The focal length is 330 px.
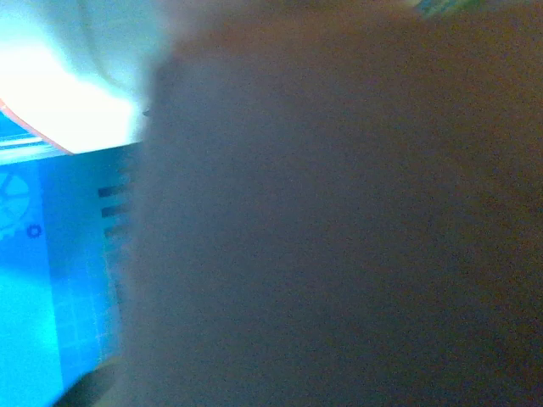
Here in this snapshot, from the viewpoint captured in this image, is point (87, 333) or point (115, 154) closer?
point (87, 333)

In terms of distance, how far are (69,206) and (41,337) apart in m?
0.248

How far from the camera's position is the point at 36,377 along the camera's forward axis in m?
0.578

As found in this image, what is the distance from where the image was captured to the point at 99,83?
0.174 meters

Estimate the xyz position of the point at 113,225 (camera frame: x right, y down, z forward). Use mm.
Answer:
(-322, 37, 668)

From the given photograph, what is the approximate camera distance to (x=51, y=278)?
624 mm

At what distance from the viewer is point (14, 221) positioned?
64.0cm

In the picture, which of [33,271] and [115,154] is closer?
[33,271]

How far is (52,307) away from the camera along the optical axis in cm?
61.1

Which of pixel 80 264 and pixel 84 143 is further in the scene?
pixel 80 264

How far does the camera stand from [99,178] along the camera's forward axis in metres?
0.689

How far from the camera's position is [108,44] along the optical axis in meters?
0.168

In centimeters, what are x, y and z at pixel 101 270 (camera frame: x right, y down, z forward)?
(-33.3, 12.4, 64.1)

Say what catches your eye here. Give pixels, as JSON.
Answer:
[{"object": "box", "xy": [339, 238]}]

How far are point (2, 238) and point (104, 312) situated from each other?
24.4cm

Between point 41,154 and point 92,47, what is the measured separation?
0.640 meters

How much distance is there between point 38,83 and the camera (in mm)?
162

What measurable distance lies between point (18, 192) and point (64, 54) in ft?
2.102
